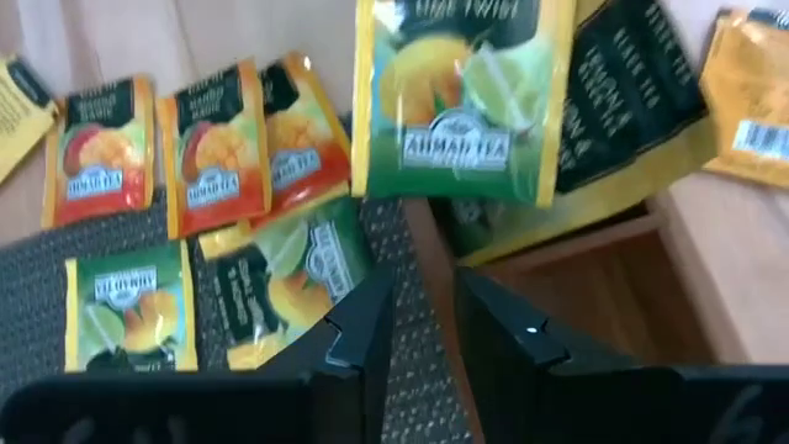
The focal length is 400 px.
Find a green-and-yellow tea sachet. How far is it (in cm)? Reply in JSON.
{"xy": [464, 59], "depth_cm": 11.9}
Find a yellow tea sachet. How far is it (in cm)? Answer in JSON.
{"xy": [746, 68], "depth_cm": 16.4}
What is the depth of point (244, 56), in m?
0.211
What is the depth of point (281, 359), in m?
0.061
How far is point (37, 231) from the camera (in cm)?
21.4
